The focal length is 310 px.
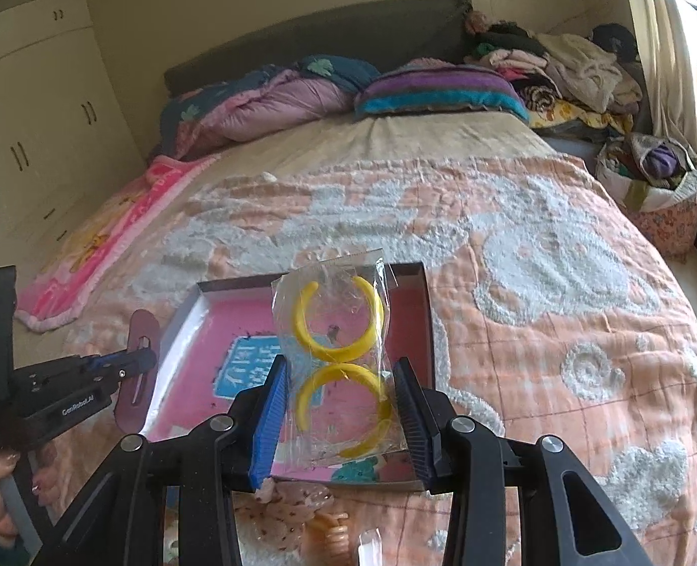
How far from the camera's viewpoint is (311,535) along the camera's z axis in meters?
0.180

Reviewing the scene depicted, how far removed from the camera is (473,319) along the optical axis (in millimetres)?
299

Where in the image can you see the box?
(420, 311)

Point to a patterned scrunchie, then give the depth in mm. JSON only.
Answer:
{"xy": [294, 507], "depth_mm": 161}

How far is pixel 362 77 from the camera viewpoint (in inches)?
41.81

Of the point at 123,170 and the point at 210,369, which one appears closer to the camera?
the point at 210,369

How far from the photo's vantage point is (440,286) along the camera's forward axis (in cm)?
34.7

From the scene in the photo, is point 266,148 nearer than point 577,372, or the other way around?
point 577,372

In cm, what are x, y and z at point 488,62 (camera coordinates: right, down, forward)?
(66.0, -103.9, 106.7)

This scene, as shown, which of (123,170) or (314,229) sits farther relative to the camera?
(123,170)

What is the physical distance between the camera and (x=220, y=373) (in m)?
0.313

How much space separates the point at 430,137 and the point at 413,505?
81.4cm

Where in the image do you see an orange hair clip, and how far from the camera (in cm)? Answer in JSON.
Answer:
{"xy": [334, 538], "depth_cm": 16.7}

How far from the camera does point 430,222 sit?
1.460ft

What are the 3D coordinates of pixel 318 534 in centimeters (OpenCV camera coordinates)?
(-2.2, 19.5, 18.0)

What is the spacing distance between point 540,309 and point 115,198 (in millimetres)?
1691

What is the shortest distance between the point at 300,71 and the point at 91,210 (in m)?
2.035

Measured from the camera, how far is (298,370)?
0.115 metres

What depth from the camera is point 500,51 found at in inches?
40.66

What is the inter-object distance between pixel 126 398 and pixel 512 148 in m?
0.836

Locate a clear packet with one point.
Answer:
[370,563]
